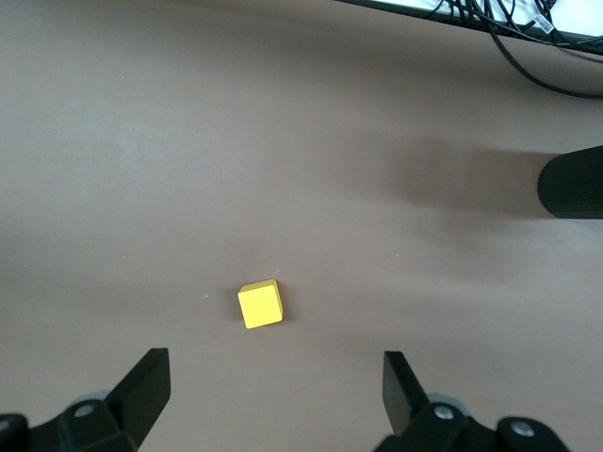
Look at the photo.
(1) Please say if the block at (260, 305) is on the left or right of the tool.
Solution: left
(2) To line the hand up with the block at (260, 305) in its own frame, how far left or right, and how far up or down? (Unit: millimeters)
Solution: left by 43 / down by 79
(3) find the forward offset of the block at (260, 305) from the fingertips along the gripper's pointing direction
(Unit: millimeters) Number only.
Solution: 308
